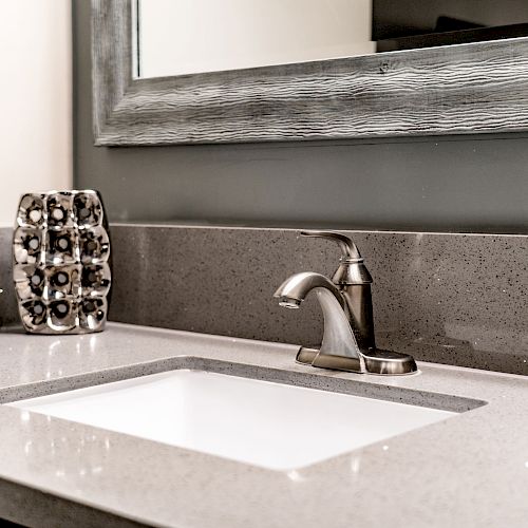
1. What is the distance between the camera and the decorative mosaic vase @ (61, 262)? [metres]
Approximately 1.56 m
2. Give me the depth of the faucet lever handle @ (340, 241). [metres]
Approximately 1.35 m
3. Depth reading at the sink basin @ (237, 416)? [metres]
Approximately 1.36 m
